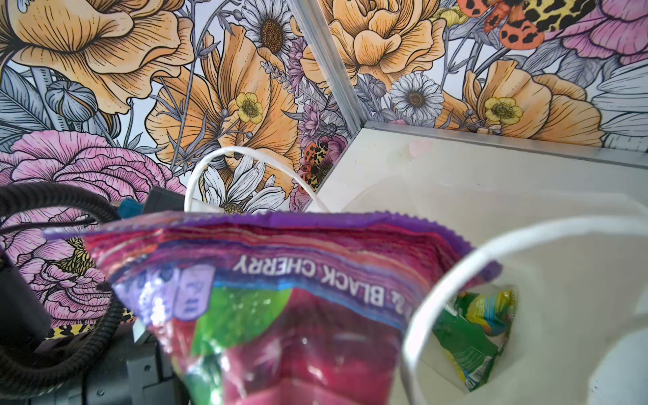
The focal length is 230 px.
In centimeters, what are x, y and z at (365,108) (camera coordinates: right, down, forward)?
(13.7, -28.6, 65.6)

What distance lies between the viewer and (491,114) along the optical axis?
434mm

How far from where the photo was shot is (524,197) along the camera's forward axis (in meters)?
0.37

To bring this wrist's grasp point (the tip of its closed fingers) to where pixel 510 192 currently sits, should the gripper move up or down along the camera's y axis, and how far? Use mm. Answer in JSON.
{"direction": "up", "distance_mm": 85}

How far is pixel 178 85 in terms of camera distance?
0.40 m

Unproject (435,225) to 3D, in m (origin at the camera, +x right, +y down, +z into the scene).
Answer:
(0.042, 0.004, 0.081)

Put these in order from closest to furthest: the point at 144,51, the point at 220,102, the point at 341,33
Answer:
the point at 144,51 < the point at 220,102 < the point at 341,33

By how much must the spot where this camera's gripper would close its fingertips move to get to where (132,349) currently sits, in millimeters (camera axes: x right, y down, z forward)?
(-108, 23, 39)

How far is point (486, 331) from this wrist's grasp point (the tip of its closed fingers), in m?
0.30

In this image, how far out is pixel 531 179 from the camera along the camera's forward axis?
37.6 cm

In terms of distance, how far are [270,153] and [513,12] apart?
1.537 ft

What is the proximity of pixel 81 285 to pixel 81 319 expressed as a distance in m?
0.07

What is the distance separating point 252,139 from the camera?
0.51 metres

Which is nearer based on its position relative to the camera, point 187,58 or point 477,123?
point 187,58

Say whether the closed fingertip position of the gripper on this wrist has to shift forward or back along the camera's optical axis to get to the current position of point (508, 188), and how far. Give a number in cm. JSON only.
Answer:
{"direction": "forward", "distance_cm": 29.4}

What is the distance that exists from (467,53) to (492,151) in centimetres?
17.0

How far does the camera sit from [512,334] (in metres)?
0.30

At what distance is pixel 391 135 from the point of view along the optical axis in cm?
58.3

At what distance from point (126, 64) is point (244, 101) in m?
0.19

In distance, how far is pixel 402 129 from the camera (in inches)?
23.09

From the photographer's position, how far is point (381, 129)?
2.038 ft

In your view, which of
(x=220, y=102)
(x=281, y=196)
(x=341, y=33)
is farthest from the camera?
(x=281, y=196)

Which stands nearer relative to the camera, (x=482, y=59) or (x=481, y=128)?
(x=482, y=59)

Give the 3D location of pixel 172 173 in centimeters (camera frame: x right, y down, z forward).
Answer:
(-28.0, -7.4, 43.6)

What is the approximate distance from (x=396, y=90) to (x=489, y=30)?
20.9 cm

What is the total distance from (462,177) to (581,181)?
0.15 m
